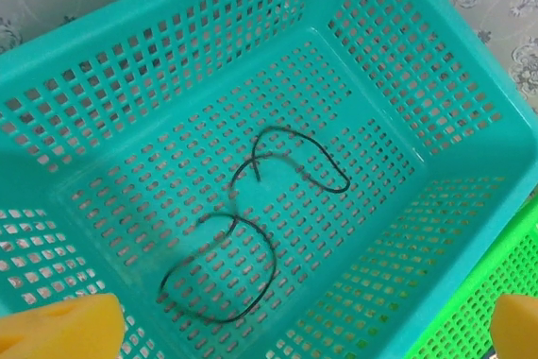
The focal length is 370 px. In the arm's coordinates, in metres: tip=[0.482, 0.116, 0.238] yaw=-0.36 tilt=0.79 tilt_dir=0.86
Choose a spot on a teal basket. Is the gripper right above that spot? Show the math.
Teal basket: pixel (131, 111)
Going straight down, the gripper lands at: (217, 296)
Gap right in the picture ~ -0.073 m
Gap up in the picture ~ 0.133 m
Picture right, in the arm's axes = (cos(yaw), sin(yaw)) = (cos(-0.36), sin(-0.36)) = (0.936, -0.352)
Picture up, in the arm's axes = (-sin(yaw), cos(yaw)) = (0.352, 0.936)
Move = gap right * picture right + gap up * picture up = -0.073 * (0.936, -0.352) + 0.133 * (0.352, 0.936) = (-0.022, 0.150) m
New position = tip + move = (0.482, 0.116) + (-0.022, 0.150) = (0.460, 0.266) m
Length of the move = sqrt((-0.022)**2 + 0.150**2) = 0.152 m
Lined up (within 0.02 m)? 0.152 >= 0.02, so no
